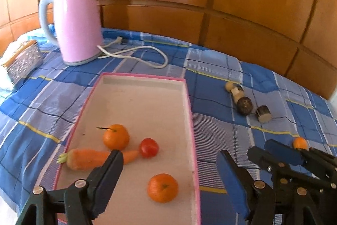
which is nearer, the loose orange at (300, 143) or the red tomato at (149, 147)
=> The red tomato.
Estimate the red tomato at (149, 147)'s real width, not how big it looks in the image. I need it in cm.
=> 2.9 centimeters.
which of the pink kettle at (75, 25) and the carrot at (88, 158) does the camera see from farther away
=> The pink kettle.
